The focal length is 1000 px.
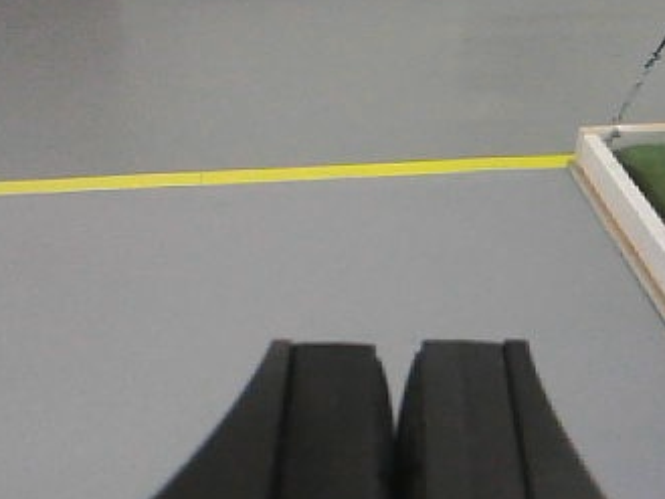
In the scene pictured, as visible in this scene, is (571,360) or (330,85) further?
(330,85)

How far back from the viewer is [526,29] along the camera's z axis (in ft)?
8.707

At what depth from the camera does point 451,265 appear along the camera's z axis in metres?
1.720

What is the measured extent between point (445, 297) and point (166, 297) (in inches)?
17.86

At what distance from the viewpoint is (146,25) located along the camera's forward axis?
2729 mm

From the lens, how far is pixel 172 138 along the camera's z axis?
2.151 meters

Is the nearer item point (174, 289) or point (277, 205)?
point (174, 289)

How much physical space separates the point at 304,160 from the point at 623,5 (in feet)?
4.253

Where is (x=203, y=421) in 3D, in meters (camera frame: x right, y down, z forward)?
(-0.173, 0.230, 1.399)

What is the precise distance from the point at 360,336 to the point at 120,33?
1.512m

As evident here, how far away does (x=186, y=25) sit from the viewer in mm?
2724

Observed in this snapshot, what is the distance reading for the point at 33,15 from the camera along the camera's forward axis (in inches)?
110.53

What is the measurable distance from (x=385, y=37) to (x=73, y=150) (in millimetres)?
917

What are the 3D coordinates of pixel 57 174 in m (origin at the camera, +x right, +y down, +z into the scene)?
(-0.545, -0.151, 2.032)

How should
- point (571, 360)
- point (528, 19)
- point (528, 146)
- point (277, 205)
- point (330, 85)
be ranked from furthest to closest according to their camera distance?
point (528, 19) > point (330, 85) > point (528, 146) > point (277, 205) > point (571, 360)

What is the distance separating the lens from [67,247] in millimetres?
1806

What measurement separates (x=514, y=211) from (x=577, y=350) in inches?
16.39

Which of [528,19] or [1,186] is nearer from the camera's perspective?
[1,186]

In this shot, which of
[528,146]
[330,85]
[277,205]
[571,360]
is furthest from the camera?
[330,85]

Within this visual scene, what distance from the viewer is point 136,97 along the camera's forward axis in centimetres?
232.8

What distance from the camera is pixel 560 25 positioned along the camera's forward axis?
2681mm

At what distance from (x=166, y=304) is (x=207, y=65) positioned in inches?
39.17

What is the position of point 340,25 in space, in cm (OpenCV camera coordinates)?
(2.0, -61.5, 270.5)
